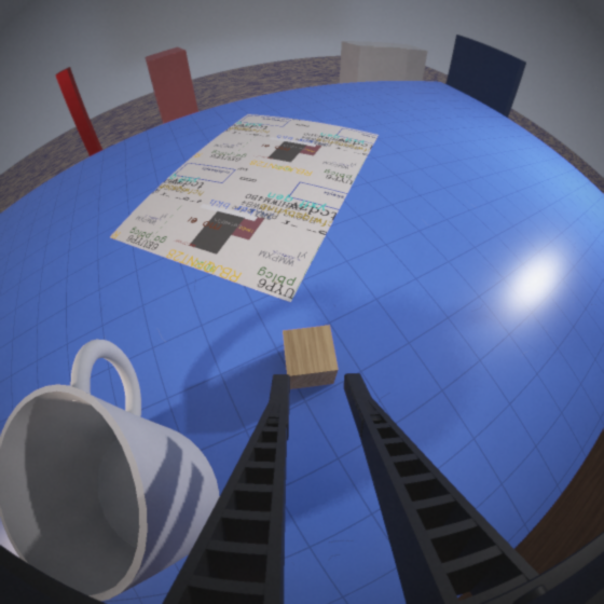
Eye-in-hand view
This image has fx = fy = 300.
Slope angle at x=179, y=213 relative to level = 0°
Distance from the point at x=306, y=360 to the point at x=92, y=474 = 16.3cm
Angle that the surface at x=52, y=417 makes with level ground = 90°
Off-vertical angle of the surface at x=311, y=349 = 90°
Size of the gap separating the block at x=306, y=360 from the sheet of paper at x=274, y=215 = 3.6cm
